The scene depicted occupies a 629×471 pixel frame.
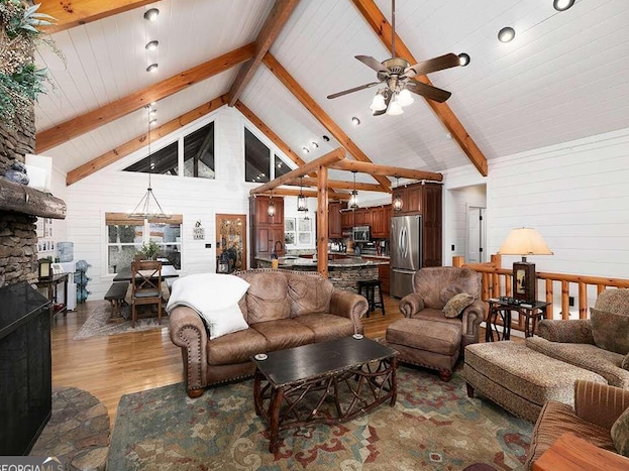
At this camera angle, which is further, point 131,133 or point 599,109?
point 131,133

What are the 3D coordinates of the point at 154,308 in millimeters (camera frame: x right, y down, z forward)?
(-3000, 1370, 5835)

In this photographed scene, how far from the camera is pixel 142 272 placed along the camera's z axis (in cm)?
507

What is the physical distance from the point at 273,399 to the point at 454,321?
2.24m

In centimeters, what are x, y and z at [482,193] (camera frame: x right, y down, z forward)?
(383, -97, 708)

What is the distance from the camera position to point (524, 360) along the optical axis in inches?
92.7

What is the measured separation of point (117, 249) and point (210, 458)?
679cm

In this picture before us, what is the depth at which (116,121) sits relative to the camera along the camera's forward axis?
5621mm

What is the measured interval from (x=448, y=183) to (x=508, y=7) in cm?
347

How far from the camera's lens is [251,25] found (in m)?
5.03

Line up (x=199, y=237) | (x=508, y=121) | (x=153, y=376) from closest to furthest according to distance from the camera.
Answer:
(x=153, y=376), (x=508, y=121), (x=199, y=237)

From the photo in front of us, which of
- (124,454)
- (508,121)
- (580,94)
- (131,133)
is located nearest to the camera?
(124,454)

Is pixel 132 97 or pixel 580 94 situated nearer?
pixel 580 94

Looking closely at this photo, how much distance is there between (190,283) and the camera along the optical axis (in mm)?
3317

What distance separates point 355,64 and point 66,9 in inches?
156

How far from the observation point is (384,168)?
5524mm

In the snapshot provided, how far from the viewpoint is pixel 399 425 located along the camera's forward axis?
2.33 metres

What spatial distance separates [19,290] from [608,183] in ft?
20.8

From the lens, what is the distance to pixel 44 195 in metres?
2.27

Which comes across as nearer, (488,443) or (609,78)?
(488,443)

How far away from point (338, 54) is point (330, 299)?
402 centimetres

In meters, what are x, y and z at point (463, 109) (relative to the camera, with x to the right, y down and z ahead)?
(2.36, -1.99, 4.91)

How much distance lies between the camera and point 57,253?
19.9 ft
